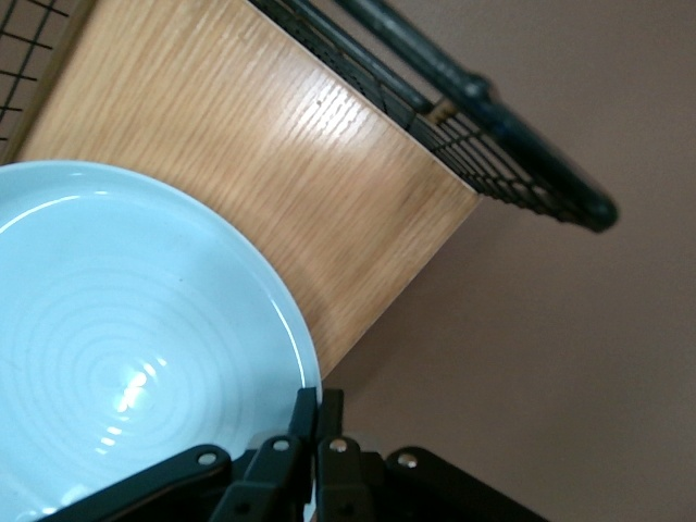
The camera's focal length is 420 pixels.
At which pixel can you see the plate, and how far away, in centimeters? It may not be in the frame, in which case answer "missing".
(121,381), 17 cm
